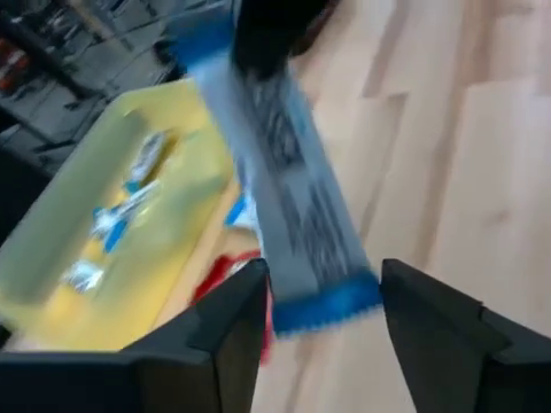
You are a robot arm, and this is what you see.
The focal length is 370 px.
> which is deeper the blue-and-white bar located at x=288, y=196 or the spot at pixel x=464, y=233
spot at pixel x=464, y=233
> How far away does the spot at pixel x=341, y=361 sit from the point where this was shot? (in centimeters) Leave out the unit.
20.6
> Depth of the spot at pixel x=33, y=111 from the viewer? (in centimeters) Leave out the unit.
397.5
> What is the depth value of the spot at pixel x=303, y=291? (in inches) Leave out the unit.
4.1
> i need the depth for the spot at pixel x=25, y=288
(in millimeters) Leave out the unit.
382
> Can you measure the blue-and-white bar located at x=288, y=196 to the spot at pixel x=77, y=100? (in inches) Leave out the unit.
160.4
